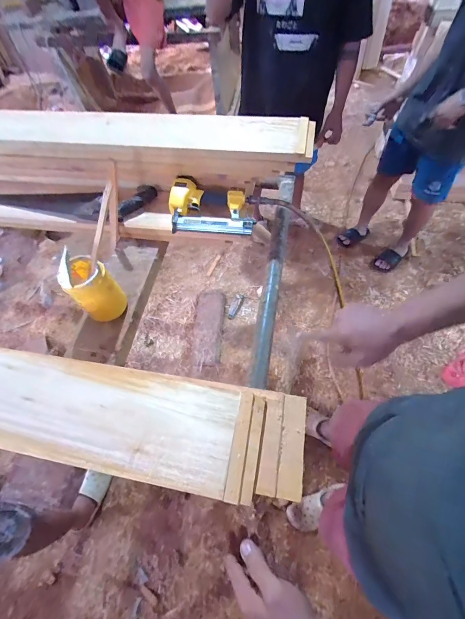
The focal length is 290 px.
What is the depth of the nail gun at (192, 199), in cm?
78.7
